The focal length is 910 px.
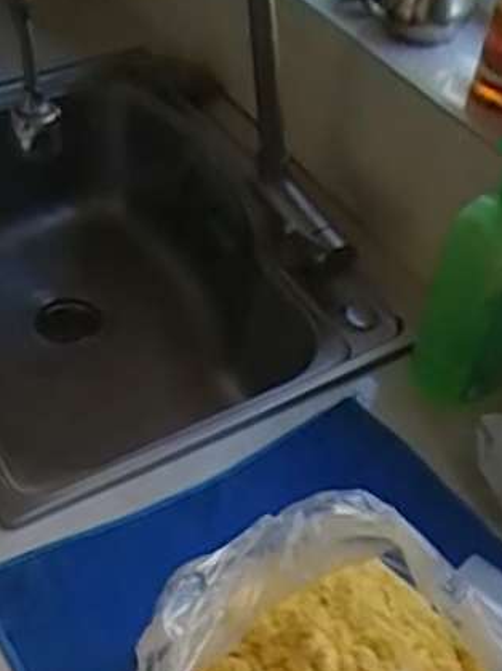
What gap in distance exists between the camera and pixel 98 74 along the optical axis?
3.918 ft

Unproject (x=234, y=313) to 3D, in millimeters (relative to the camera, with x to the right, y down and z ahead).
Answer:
(-20, -25, 1062)

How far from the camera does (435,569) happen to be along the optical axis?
52.2 centimetres

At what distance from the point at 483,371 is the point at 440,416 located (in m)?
0.057

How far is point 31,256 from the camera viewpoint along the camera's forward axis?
119.0cm

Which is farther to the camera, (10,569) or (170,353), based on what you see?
(170,353)

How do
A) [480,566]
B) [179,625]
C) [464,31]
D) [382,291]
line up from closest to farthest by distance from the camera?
[179,625]
[480,566]
[464,31]
[382,291]

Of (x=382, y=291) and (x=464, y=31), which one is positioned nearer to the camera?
(x=464, y=31)

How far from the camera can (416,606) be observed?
0.587 meters

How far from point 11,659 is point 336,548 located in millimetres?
280

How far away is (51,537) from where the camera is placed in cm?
70.9

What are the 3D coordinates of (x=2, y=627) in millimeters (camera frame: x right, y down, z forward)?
(-178, 209, 643)

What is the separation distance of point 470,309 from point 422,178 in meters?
0.260

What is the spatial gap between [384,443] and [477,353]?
4.62 inches

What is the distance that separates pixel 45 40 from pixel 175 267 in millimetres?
309

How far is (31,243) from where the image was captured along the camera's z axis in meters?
1.181

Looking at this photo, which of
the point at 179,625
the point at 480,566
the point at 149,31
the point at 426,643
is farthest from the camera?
the point at 149,31

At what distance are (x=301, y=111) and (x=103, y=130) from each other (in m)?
0.384

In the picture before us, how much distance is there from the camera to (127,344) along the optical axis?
3.479 ft

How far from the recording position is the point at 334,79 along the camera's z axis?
39.84 inches

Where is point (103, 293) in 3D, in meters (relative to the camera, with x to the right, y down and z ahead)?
(-0.178, -0.051, 1.092)

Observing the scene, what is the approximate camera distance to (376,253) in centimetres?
101.5

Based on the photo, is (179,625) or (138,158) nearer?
(179,625)
